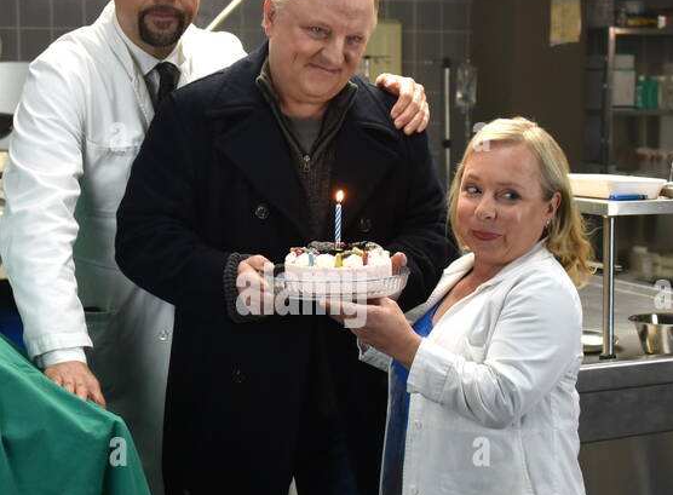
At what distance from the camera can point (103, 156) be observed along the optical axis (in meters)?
2.32

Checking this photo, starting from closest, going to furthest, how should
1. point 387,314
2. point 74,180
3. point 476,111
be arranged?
point 387,314 < point 74,180 < point 476,111

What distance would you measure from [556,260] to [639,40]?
5.60 m

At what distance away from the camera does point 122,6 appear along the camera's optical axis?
2.32 m

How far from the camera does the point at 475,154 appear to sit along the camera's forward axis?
2005 millimetres

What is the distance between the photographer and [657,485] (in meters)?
2.76

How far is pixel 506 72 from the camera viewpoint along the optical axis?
21.9 feet

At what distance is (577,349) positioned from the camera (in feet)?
6.35

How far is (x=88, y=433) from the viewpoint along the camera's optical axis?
165 centimetres

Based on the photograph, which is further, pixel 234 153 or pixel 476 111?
pixel 476 111

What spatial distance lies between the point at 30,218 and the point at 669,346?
1300 mm

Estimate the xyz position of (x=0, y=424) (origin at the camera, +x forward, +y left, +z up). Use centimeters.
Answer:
(164, 42, -22)

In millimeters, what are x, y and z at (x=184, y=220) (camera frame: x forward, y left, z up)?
(2104, 240, 41)

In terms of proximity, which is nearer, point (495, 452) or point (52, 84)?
point (495, 452)

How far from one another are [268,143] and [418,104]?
0.28 metres

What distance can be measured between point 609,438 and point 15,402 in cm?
130

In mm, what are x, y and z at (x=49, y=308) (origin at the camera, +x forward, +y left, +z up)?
(2062, 448, -94)

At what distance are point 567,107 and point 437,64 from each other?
710 mm

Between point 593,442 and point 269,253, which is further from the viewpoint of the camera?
point 593,442

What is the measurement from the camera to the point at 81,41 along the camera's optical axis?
7.70 ft

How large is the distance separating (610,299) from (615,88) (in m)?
4.59

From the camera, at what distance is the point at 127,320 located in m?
2.36

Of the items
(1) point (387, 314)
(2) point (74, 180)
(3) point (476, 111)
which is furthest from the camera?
(3) point (476, 111)
